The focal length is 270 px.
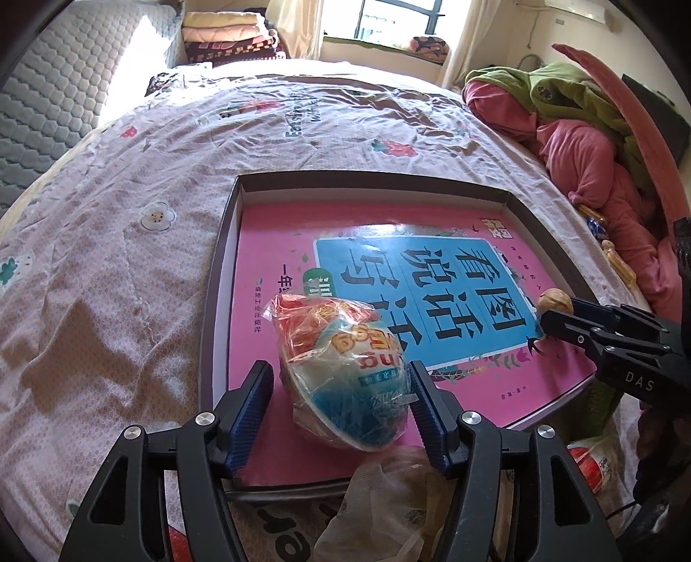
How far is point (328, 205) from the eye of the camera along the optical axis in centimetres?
22.6

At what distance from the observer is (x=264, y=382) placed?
0.349 feet

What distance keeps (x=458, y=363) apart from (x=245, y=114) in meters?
0.46

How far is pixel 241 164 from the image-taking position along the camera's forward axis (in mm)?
256

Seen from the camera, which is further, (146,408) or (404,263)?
(404,263)

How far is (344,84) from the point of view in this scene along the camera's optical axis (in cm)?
55.7

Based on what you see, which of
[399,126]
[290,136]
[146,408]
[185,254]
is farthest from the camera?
[399,126]

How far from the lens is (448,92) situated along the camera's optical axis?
0.91 meters

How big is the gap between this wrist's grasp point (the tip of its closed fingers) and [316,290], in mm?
57

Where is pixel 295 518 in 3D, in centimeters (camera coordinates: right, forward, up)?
(-2.1, 8.9, -10.0)

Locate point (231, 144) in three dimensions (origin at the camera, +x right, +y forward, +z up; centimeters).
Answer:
(-13.7, 27.4, 19.0)

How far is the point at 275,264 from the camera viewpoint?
17.9 cm

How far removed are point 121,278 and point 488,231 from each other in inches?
12.92

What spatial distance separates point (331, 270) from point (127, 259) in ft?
0.52

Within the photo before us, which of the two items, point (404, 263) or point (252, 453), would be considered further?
point (404, 263)

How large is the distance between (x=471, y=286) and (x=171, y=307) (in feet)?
0.70

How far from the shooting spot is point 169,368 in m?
0.12

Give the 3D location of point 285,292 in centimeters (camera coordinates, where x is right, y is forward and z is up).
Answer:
(-3.6, 16.6, 0.3)

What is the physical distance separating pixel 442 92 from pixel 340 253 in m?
1.09

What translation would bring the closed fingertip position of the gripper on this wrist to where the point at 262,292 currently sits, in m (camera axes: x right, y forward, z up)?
(-0.050, 0.033, 0.038)

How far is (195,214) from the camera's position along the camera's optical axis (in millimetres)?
197

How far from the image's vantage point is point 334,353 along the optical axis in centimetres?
9.1

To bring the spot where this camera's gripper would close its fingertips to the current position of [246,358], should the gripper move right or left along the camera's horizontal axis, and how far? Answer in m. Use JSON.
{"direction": "left", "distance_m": 0.051}

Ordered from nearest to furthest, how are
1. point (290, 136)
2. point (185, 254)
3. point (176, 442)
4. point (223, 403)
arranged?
point (176, 442)
point (223, 403)
point (185, 254)
point (290, 136)

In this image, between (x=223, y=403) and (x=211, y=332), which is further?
(x=211, y=332)

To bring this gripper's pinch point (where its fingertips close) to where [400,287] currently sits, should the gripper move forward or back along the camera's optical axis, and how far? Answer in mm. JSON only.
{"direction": "forward", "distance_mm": 48}

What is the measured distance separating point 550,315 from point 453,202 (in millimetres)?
155
